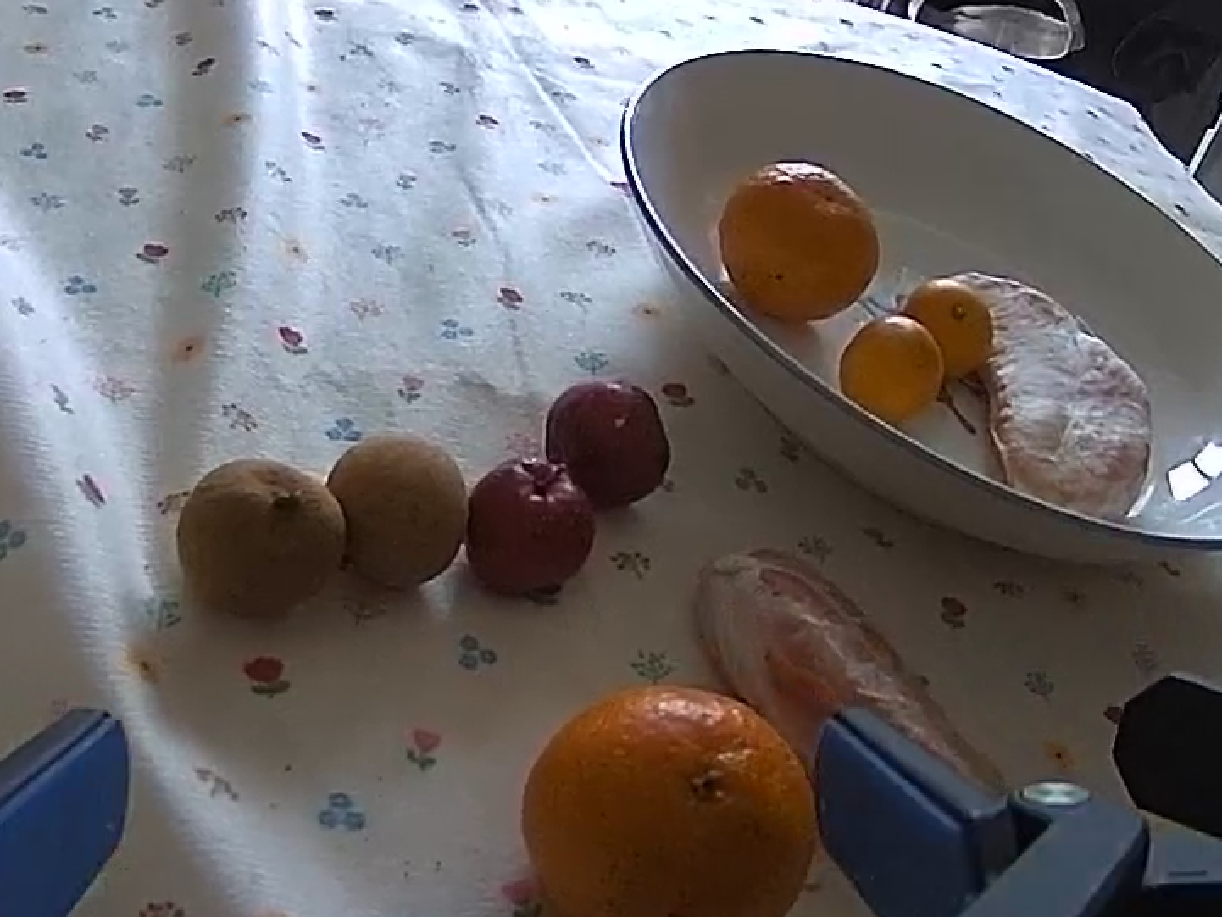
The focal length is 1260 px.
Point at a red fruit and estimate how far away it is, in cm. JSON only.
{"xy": [609, 439], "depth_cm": 24.2}
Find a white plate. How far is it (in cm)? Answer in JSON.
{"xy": [958, 180], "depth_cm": 36.9}
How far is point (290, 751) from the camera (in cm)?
19.5
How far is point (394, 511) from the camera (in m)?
0.216
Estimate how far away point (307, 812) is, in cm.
18.7
